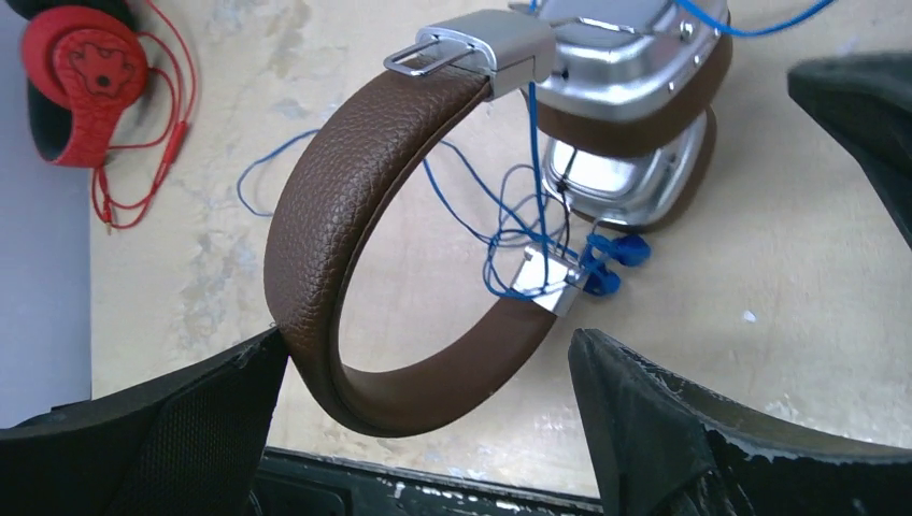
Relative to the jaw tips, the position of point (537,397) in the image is lower.
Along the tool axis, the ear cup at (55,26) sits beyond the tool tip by 29.6 centimetres.
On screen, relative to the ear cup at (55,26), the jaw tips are lower.
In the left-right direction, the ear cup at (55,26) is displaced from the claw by 31.0 centimetres to the left.
